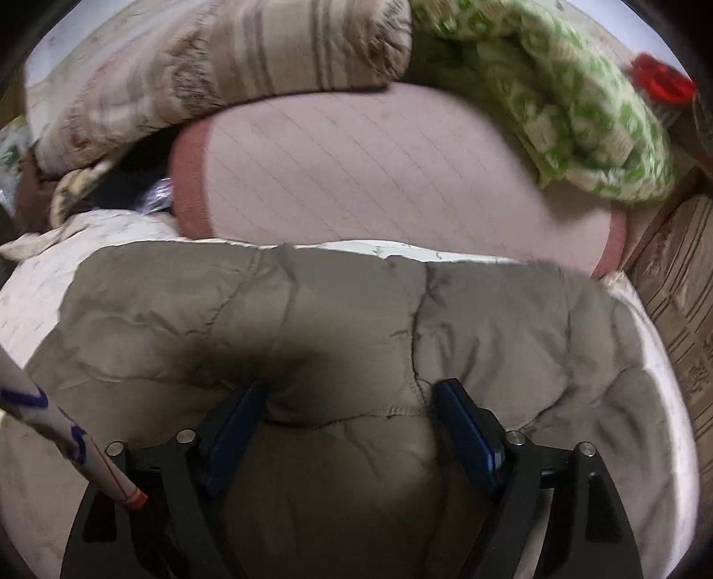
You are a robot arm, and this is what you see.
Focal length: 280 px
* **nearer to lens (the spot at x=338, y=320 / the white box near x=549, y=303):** Not found
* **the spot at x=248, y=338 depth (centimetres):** 11
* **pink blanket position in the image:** x=379, y=169
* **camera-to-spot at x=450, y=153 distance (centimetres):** 28
